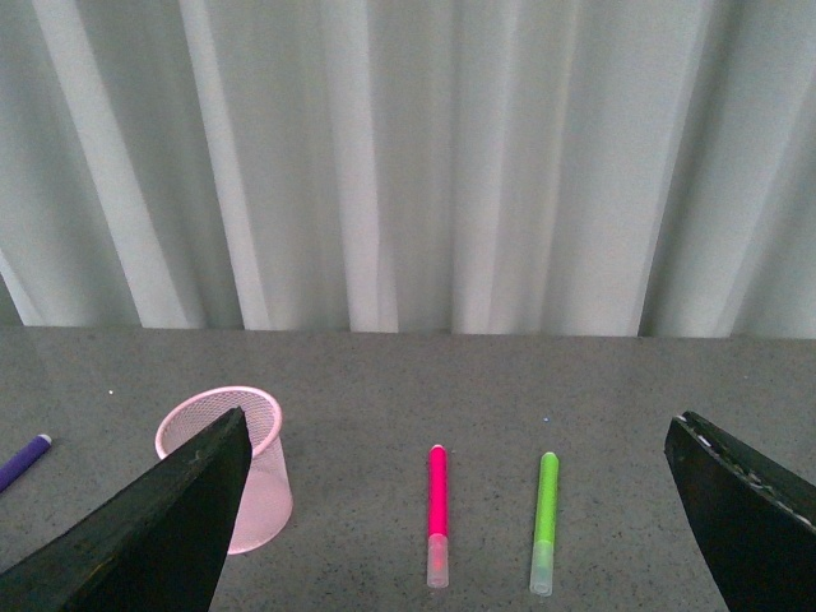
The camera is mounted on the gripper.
### What's the sideways correction so the jaws line up with the pink cup seen at (264, 510)?
left 116 millimeters

### How far are the pincers' tips from the pink pen seen at (437, 458)?
376 millimeters

### Which way to the green marker seen at (548, 477) from the tool tip, left or right?
right

### To get the pink cup seen at (264, 510) straight ahead of the gripper, up or down in its camera view?
down

